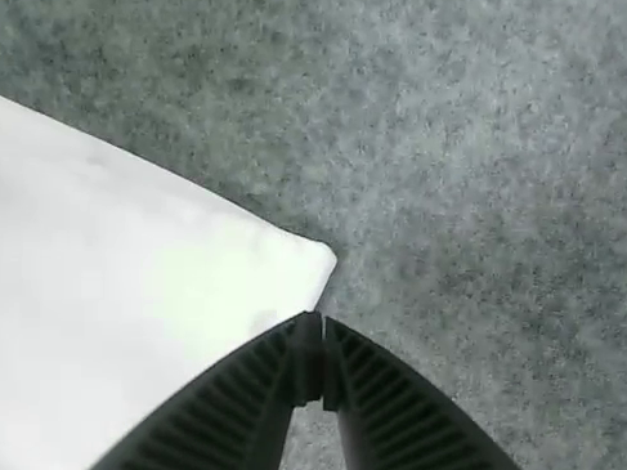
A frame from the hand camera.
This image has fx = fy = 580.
[request] Where along the depth axis is pixel [483, 57], counting from the camera?
[reply] Pixel [483, 57] sits about 162 mm away.
[request] Calculate the distance from pixel [318, 39] to pixel [522, 148].
[reply] Roughly 66 mm in a straight line.
[request] Need depth of pixel [413, 153] from the camera.
[reply] 164 mm or so.
[request] distance pixel [483, 57] and pixel [538, 183]
[reply] 40 mm or so.
[request] Depth reading at pixel [397, 326]?
[reply] Roughly 169 mm.
[request] How far is pixel [307, 299] from where the picture was taken?
[reply] Looks like 168 mm.
[request] Looking at this photo, what's the depth of pixel [522, 148]?
[reply] Somewhere near 164 mm.
[request] Find the distance between pixel [318, 39] and the camera.
[reply] Somewhere near 162 mm.
